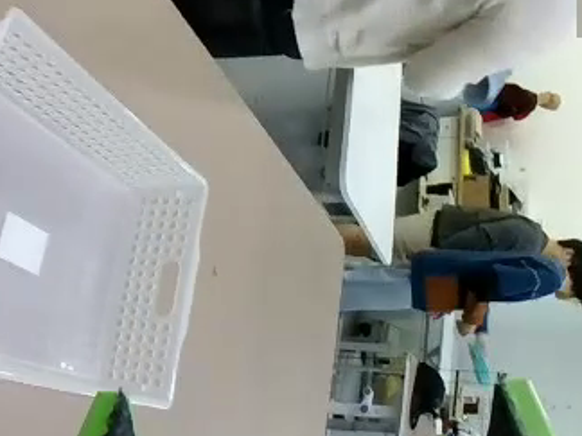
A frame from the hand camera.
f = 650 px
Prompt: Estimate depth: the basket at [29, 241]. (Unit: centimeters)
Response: 47.4cm

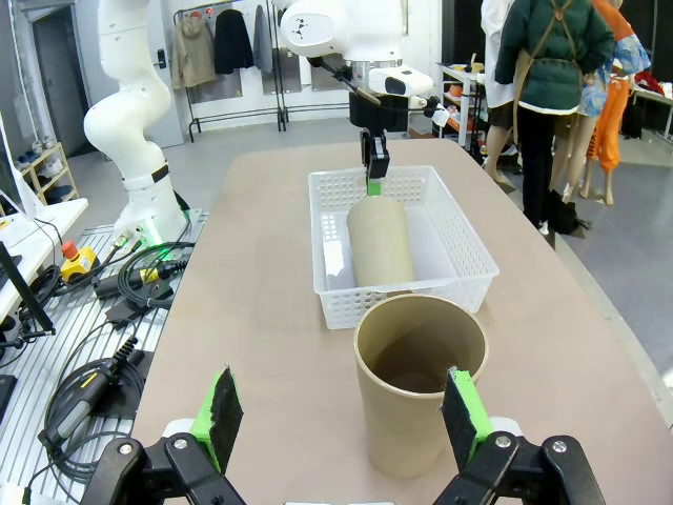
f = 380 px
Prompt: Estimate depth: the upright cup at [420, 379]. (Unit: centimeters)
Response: 30.1cm

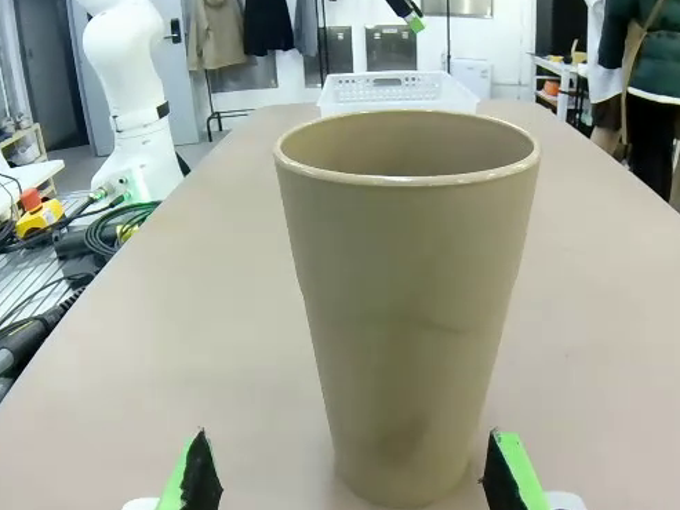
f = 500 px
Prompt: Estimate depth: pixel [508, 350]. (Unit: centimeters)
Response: 29.8cm

